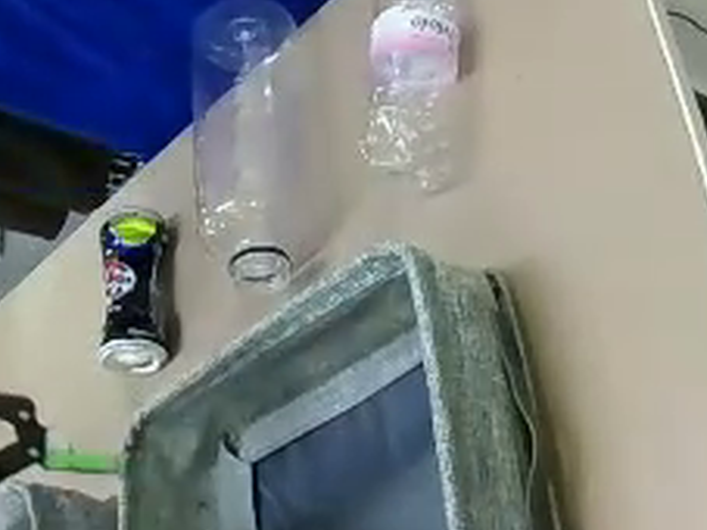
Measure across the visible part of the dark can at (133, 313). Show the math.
Actual size ≈ 13.4 cm
Opposite edges: (133, 210), (133, 372)
Apparent size = 372 - 210 = 162 px
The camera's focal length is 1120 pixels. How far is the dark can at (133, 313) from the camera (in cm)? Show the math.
Distance = focal length × actual size / apparent size = 1120 × 13.4 / 162 = 92.6 cm
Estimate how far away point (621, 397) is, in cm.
55.2
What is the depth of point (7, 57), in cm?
83.4
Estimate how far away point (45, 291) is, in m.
1.096
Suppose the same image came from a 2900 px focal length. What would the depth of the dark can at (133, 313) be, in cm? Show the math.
Distance = focal length × actual size / apparent size = 2900 × 13.4 / 162 = 239.9 cm
